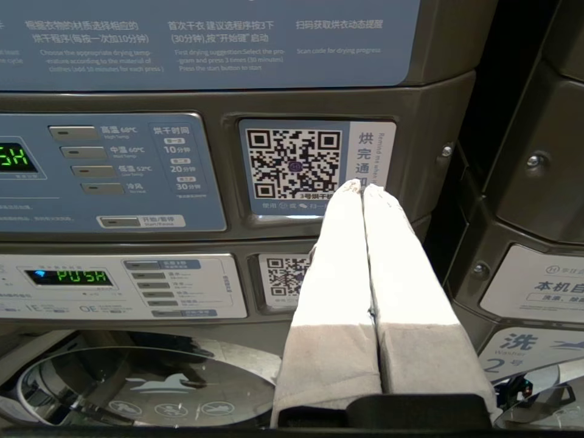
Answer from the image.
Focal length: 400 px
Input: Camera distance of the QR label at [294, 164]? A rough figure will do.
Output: 11 in
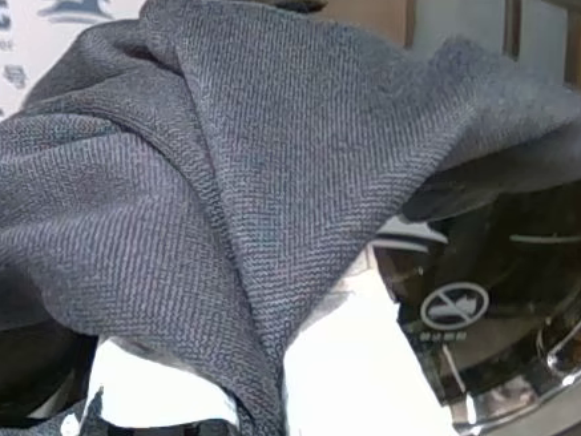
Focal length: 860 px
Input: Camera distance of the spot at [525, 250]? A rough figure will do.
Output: 27 in
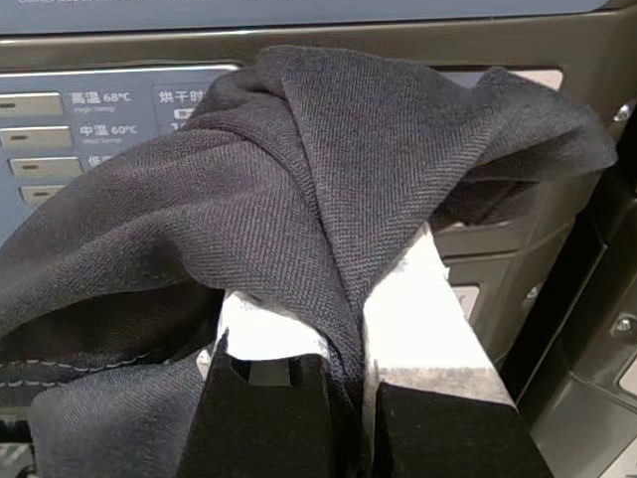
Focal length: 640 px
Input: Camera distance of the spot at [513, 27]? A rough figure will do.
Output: 9 in
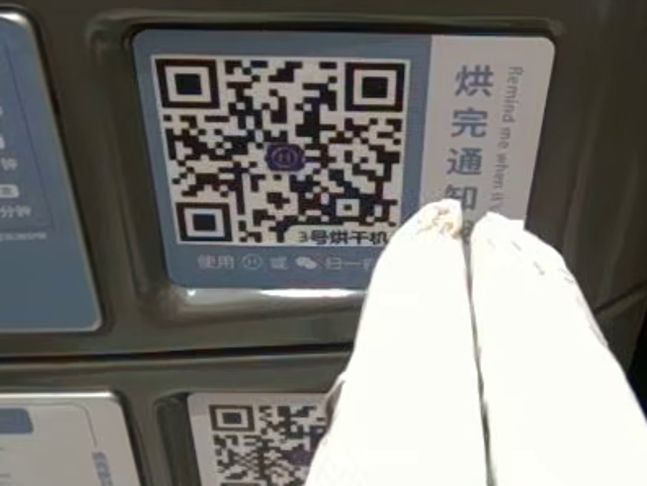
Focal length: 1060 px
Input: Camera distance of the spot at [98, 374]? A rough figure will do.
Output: 13 in
